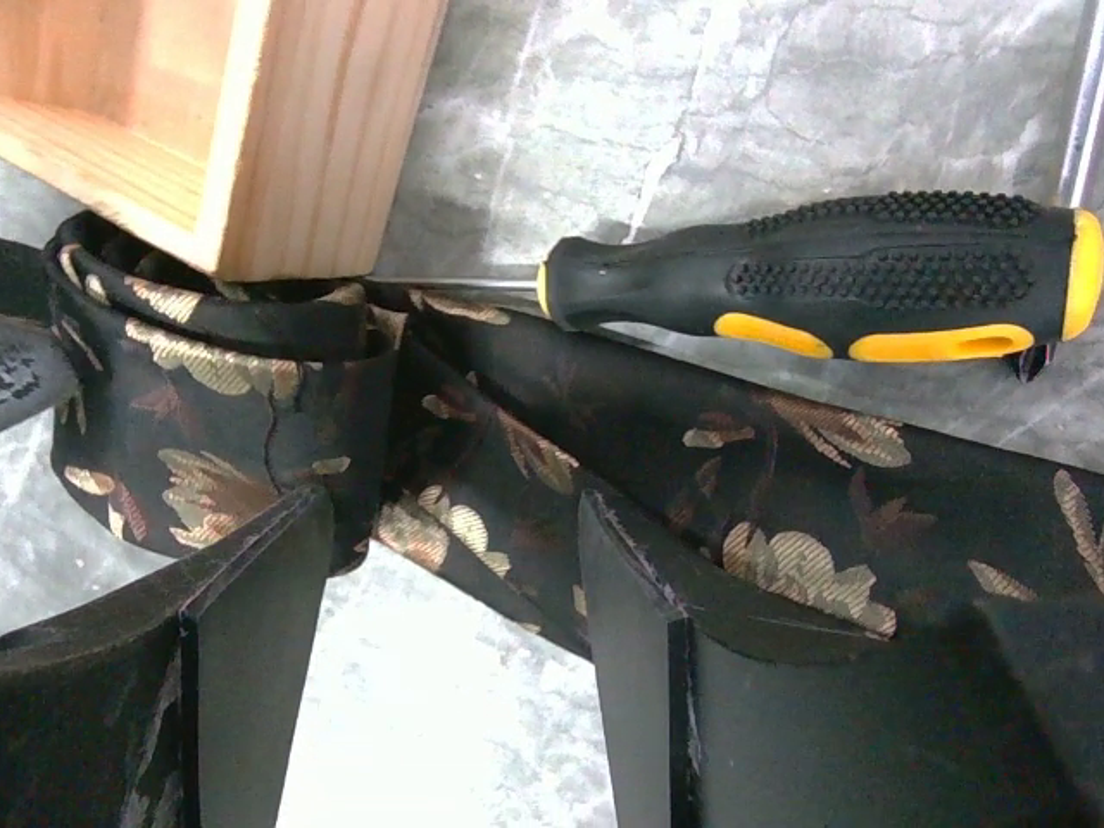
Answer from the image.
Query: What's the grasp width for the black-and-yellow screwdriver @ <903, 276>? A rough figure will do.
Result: It measures about 2 centimeters.
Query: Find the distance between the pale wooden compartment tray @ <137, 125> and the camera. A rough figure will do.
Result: The depth is 21 centimeters.
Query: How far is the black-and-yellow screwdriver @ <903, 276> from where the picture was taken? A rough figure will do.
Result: Roughly 10 centimeters from the viewpoint.
